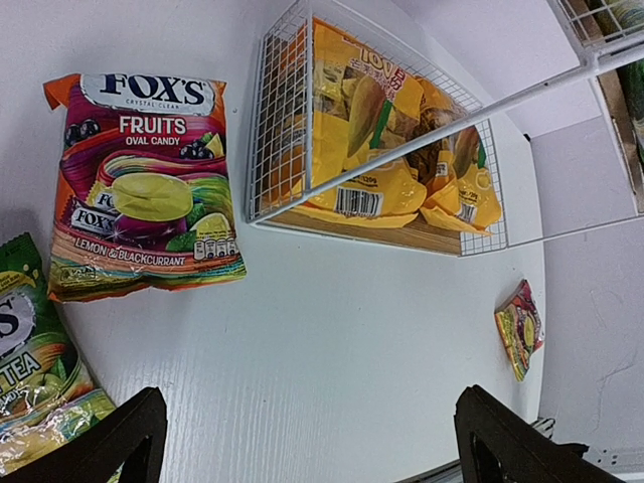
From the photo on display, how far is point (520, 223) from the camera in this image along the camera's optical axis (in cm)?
61.8

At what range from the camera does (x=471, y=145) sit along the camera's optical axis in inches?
13.45

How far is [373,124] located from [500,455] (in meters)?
0.240

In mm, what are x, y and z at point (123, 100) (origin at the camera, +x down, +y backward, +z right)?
(-83, -177, -116)

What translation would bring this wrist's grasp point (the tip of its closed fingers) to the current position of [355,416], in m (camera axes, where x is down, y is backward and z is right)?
(0.117, -0.200, 0.042)

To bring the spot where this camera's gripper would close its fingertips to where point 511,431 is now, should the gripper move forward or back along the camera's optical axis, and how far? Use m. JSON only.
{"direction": "back", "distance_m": 0.029}

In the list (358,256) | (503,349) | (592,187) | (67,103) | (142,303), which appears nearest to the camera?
(67,103)

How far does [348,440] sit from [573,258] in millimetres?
717

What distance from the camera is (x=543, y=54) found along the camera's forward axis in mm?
536

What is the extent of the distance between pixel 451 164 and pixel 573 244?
2.029 feet

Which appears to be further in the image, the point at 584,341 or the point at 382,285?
the point at 584,341

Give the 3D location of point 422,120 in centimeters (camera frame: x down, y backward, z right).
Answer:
(-11.4, -31.2, 10.8)

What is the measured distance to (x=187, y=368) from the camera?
0.707 ft

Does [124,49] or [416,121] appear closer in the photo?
[124,49]

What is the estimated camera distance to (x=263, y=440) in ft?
0.775

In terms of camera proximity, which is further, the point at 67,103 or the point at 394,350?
the point at 394,350

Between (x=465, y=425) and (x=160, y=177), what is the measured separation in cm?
20.1

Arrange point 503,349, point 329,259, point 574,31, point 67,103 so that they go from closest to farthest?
1. point 574,31
2. point 67,103
3. point 329,259
4. point 503,349

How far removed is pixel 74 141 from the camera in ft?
0.510

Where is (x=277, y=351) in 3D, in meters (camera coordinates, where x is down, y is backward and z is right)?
(0.091, -0.259, -0.027)

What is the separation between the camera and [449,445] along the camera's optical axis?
1.218 feet

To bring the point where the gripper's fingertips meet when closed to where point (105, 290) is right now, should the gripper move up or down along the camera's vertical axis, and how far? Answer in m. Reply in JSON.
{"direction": "up", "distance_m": 0.021}

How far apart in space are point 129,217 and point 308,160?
4.40 inches

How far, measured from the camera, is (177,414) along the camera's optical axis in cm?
20.4

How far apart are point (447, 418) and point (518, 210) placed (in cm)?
45.5

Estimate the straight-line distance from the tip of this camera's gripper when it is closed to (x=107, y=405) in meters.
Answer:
0.152

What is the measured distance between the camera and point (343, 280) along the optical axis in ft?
1.018
